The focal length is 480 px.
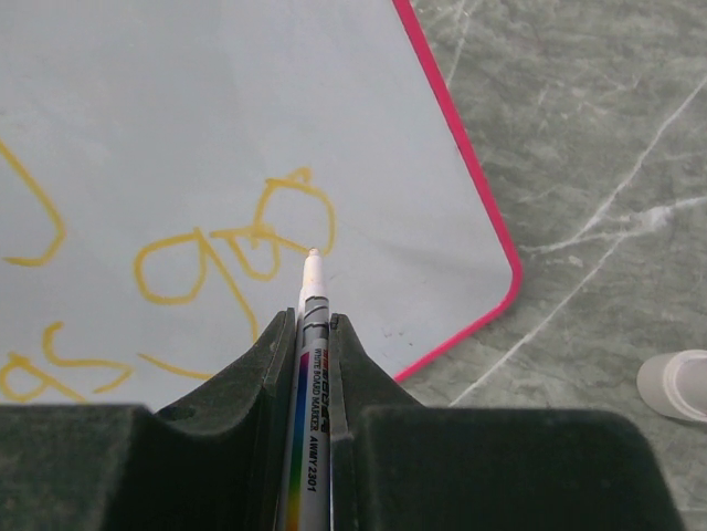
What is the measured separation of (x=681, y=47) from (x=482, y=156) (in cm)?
14.7

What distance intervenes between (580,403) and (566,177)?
0.141 metres

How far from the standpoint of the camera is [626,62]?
0.326 meters

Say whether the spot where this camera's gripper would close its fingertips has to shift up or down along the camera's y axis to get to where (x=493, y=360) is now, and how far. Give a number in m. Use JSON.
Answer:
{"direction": "down", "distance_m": 0.040}

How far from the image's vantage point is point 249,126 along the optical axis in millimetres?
184

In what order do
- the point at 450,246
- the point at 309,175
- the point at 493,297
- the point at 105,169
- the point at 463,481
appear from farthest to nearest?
the point at 493,297
the point at 450,246
the point at 309,175
the point at 105,169
the point at 463,481

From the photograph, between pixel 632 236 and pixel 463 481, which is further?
pixel 632 236

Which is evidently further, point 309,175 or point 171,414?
point 309,175

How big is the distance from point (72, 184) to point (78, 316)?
59 millimetres

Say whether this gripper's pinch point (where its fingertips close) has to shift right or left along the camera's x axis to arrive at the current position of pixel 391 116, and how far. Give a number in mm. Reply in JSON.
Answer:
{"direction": "right", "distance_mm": 28}

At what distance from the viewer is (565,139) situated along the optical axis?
0.321 metres

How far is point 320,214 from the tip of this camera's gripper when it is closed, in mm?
80

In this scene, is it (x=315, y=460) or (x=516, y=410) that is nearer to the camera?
(x=516, y=410)

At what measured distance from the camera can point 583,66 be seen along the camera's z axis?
0.331 meters

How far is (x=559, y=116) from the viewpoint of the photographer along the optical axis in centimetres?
32.6

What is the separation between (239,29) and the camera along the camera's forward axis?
16.4 centimetres

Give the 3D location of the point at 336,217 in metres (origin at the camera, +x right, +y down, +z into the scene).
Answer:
(-0.008, -0.022, 0.221)

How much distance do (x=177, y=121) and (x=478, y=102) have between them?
23.1 cm

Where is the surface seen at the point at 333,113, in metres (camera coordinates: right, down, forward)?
(-0.008, -0.061, 0.194)

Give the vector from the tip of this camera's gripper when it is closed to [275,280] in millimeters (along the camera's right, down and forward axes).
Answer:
(-25, -11, 77)

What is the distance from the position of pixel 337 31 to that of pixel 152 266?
0.396ft

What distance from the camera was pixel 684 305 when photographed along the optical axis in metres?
0.287

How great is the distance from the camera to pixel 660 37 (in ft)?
1.070

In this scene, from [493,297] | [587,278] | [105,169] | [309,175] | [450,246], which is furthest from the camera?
[587,278]

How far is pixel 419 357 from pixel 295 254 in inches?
4.09

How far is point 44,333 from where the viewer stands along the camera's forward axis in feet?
0.652

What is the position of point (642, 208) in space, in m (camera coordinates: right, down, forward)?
(0.179, -0.035, 0.303)
